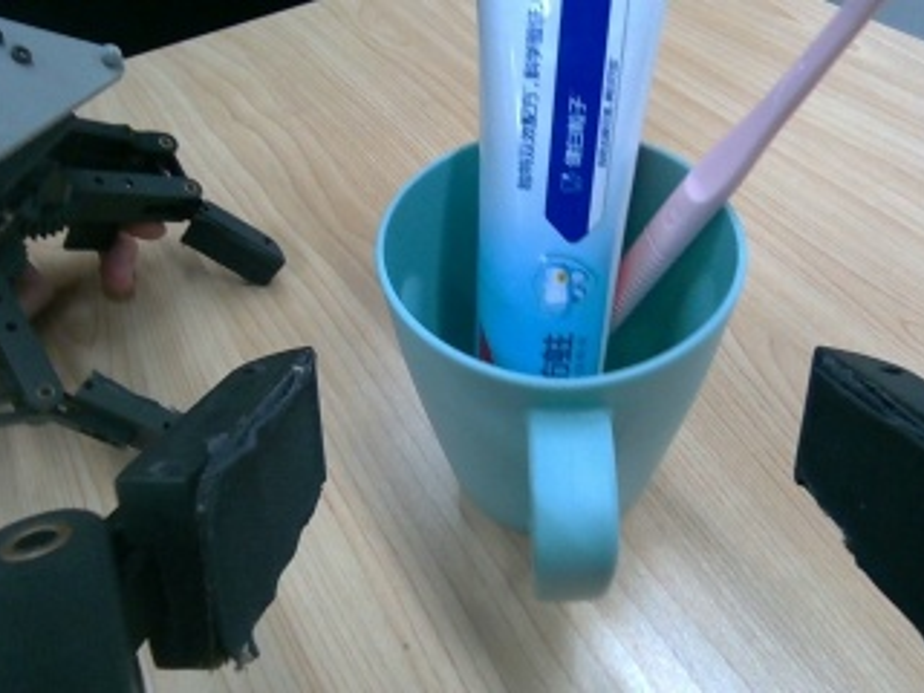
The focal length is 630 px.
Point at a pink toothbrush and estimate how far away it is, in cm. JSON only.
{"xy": [708, 183], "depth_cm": 15.0}
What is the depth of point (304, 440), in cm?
8.7
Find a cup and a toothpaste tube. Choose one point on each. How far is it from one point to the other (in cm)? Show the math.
Cup: pixel (552, 443), depth: about 12.3 cm
Toothpaste tube: pixel (564, 50), depth: about 13.3 cm
Gap in the image plane: about 8.2 cm
Depth gap = 13.3 - 12.3 = 1.0 cm
Total distance = sqrt(gap in the image plane^2 + depth gap^2) = sqrt(8.2^2 + 1.0^2) = 8.3 cm
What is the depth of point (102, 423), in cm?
20.4
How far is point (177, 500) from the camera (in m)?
0.062
